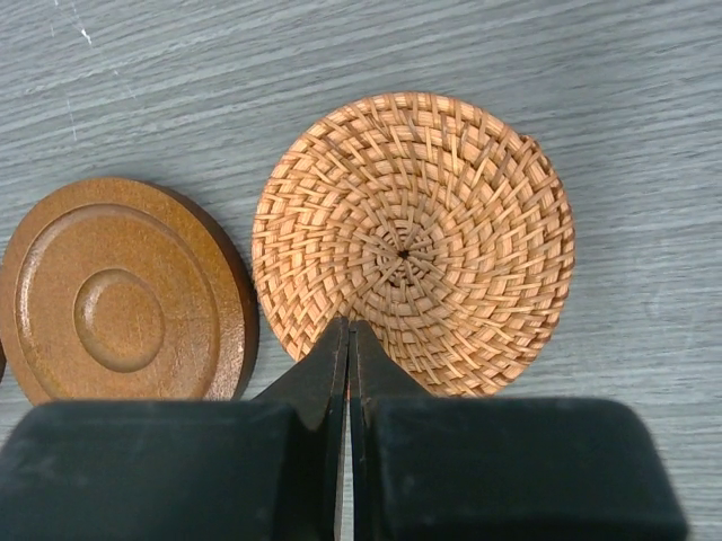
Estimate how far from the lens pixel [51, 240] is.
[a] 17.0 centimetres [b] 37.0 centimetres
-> [a] 17.0 centimetres
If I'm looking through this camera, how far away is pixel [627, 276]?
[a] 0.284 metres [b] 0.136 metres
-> [b] 0.136 metres
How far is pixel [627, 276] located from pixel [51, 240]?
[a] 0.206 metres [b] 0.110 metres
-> [a] 0.206 metres
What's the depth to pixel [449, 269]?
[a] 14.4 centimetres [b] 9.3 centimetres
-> [a] 14.4 centimetres
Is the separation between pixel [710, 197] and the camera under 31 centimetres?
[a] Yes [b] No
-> [a] Yes
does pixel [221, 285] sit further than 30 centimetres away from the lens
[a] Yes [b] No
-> [b] No
